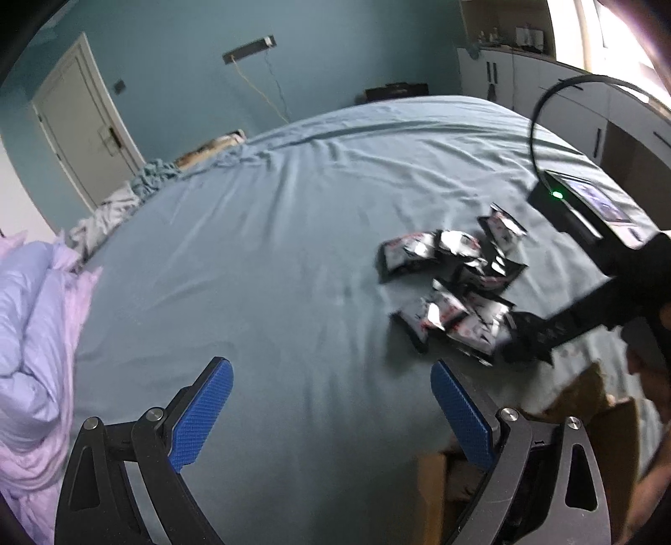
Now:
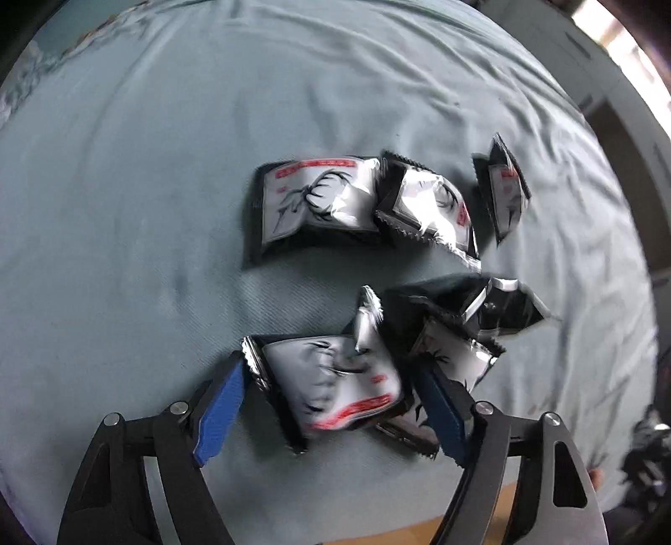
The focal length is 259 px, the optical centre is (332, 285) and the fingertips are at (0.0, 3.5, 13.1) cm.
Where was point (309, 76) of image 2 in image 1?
[394, 198]
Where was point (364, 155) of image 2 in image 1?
[427, 231]
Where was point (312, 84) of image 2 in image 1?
[396, 203]
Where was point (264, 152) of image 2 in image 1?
[381, 236]
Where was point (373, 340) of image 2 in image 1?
[439, 287]
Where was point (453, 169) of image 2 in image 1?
[474, 229]
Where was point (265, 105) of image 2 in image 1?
[375, 215]
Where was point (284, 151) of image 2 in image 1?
[391, 236]
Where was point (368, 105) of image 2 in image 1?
[426, 209]
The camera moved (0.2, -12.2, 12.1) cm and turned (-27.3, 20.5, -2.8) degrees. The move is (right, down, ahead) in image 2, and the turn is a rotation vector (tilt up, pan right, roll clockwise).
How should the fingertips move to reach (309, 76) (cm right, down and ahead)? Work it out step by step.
Same point in image 1: (394, 198)
Lens distortion: too large to triangulate
Depth by eye ~ 15.5 cm
Right of the camera ~ -1.8 cm
Down from the camera ~ -16.5 cm
Offset = (right, down, depth) - fingertips = (-1.8, -16.5, 15.5) - (0.0, 3.5, 13.1) = (-1.8, -20.0, 2.4) cm
Is that point where the fingertips would close? no
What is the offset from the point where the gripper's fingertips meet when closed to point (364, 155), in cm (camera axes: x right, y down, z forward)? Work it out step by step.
Same point in image 1: (427, 231)
Lens distortion: too large to triangulate
Depth by eye ~ 14.4 cm
Right of the camera ~ 2.0 cm
Down from the camera ~ -8.0 cm
Offset = (right, down, depth) - fingertips = (2.0, -8.0, 14.4) - (0.0, 3.5, 13.1) = (2.0, -11.5, 1.3) cm
Is that point where the fingertips would close? no
